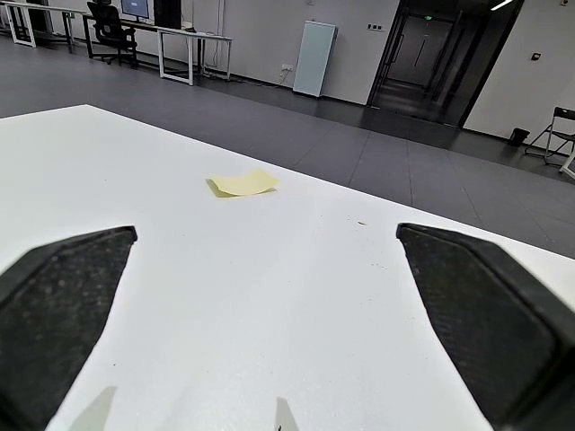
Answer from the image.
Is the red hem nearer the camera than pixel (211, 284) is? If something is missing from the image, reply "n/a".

n/a

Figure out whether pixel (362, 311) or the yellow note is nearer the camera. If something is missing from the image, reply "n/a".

Comparing the yellow note with pixel (362, 311), the nearer to the camera is pixel (362, 311).

